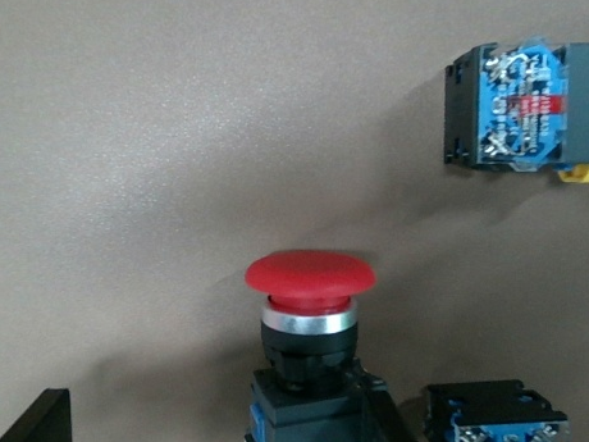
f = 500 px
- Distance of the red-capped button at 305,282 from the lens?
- Roughly 14.3 cm
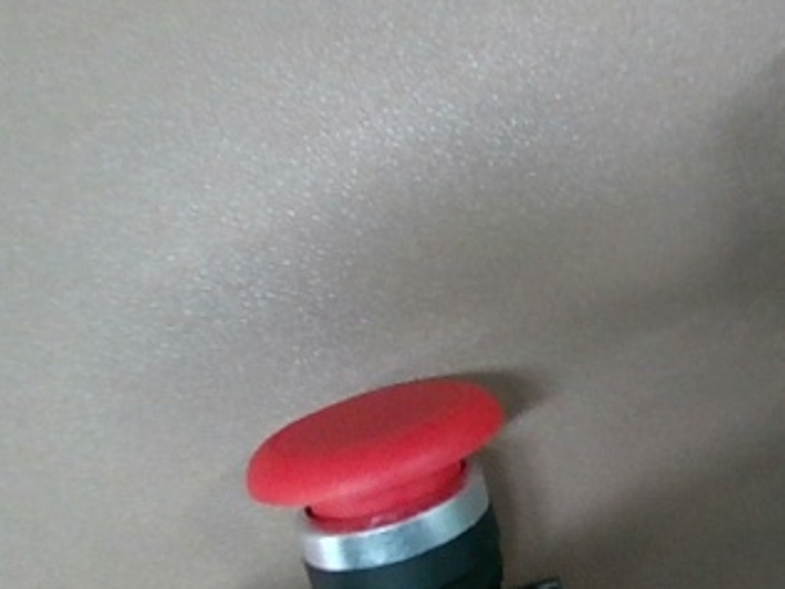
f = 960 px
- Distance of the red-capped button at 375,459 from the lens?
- Roughly 13.6 cm
